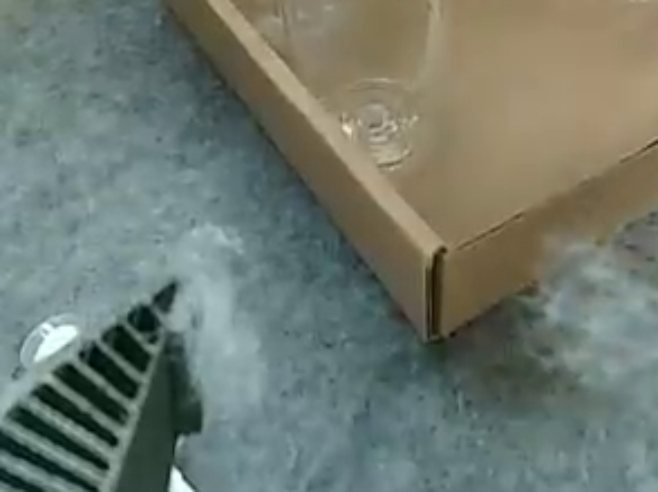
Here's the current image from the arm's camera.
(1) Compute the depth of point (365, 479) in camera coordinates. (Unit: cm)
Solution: 23.8 cm
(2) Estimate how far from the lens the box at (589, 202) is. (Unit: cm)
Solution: 23.8 cm
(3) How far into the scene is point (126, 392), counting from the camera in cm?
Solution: 11.3 cm
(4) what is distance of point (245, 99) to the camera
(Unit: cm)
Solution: 28.6 cm
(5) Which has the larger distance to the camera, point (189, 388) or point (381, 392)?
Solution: point (381, 392)
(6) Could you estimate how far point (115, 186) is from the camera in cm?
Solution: 28.4 cm
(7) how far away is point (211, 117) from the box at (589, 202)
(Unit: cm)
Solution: 11.4 cm
